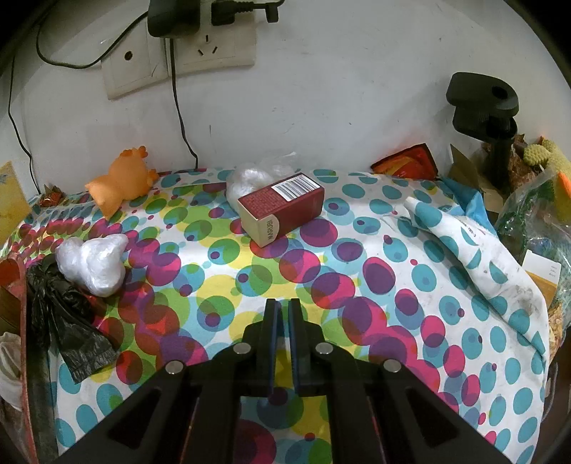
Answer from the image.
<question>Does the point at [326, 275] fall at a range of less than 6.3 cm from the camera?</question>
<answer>no</answer>
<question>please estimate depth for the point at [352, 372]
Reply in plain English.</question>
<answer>6.4 cm.</answer>
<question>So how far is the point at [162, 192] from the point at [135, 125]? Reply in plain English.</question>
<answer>Approximately 9.2 cm.</answer>
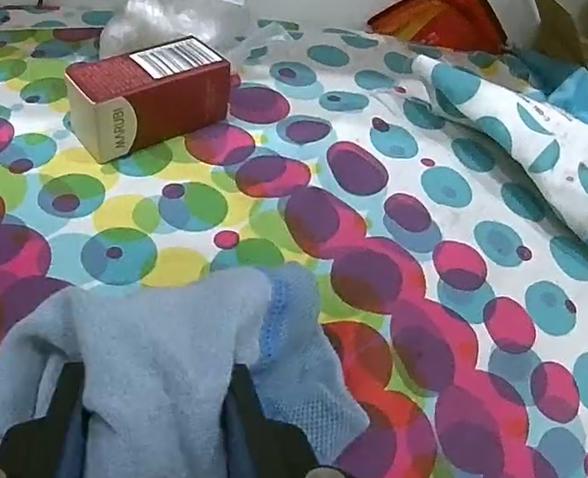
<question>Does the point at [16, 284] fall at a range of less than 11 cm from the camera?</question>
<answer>no</answer>
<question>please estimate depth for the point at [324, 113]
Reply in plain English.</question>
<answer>24.2 cm.</answer>
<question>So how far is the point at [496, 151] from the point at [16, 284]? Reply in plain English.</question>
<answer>Approximately 22.2 cm.</answer>
